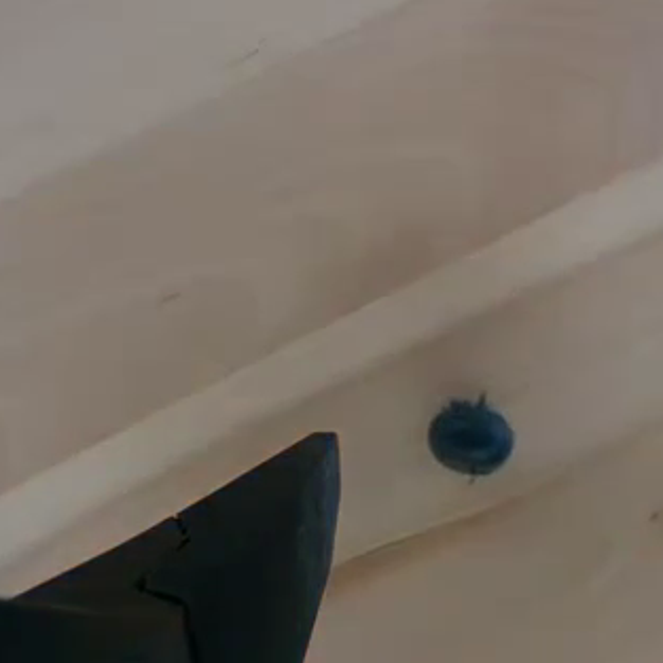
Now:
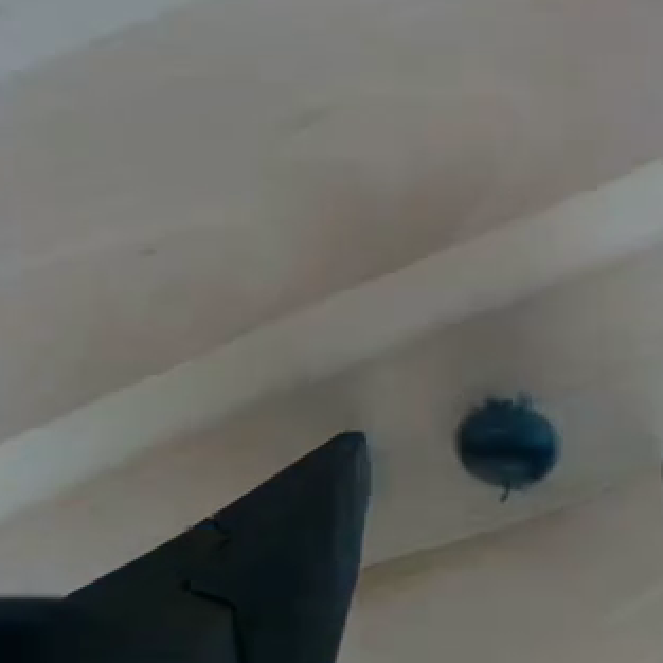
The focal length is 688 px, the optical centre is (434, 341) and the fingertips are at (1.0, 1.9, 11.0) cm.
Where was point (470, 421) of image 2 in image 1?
[438, 421]
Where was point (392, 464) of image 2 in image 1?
[368, 462]
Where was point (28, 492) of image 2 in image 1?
[81, 502]
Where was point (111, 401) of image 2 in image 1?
[144, 423]
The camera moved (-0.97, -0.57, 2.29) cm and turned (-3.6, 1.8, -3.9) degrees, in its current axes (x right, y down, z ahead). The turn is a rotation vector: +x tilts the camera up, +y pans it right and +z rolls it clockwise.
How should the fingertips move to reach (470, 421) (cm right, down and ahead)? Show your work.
Match in image 1: (438, 421)
Lens distortion: small
Corrected for the turn = (438, 421) rotated by (3.6, -1.8, 3.9) degrees = (412, 377)
Parallax in x = 412 - 470 = -58 px
Pixels from centre = 412 - 434 = -22 px
Depth = (focal length × move right - pixels from centre × move ahead) / parallax = (688 × (-0.97) - (-22) × 2.29) / (-58) = (-667.36 - (-50.38)) / (-58) = -616.98 / (-58) = 10.6 cm
Right of the camera = (x - centre x) × depth / focal length = (470 - 434) × 10.6 / 688 = 0.6 cm
Down from the camera = (y - centre y) × depth / focal length = (421 - 341) × 10.6 / 688 = 1.2 cm
From the fingertips = (right, down, depth) - fingertips = (0.6, 1.2, 10.6) - (1.0, 1.9, 11.0) = (-0.4, -0.7, -0.4) cm
If I closed now, would that point be between the fingertips? yes
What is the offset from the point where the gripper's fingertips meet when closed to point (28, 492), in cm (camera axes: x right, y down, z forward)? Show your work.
Match in image 1: (81, 502)
Lens distortion: small
Corrected for the turn = (81, 502) rotated by (3.6, -1.8, 3.9) degrees = (49, 434)
Parallax in y = 434 - 492 = -58 px
Pixels from centre = 434 - 341 = 93 px
Depth = (focal length × move down - pixels from centre × move ahead) / parallax = (688 × (-0.57) - 93 × 2.29) / (-58) = (-392.16 - 212.97) / (-58) = -605.13 / (-58) = 10.4 cm
Right of the camera = (x - centre x) × depth / focal length = (28 - 434) × 10.4 / 688 = -6.1 cm
Down from the camera = (y - centre y) × depth / focal length = (492 - 341) × 10.4 / 688 = 2.3 cm
From the fingertips = (right, down, depth) - fingertips = (-6.1, 2.3, 10.4) - (1.0, 1.9, 11.0) = (-7.1, 0.4, -0.6) cm
If I closed now, would that point be between the fingertips? no
